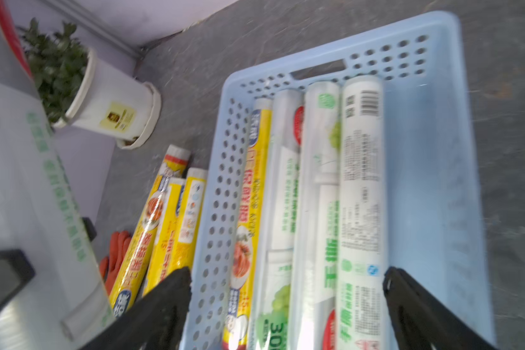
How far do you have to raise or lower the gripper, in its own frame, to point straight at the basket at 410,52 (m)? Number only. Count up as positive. +0.085
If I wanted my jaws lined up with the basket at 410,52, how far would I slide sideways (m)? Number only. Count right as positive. +0.120
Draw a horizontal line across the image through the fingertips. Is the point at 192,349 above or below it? Below
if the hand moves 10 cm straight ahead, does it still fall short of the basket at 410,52 Yes
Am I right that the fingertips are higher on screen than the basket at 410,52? No
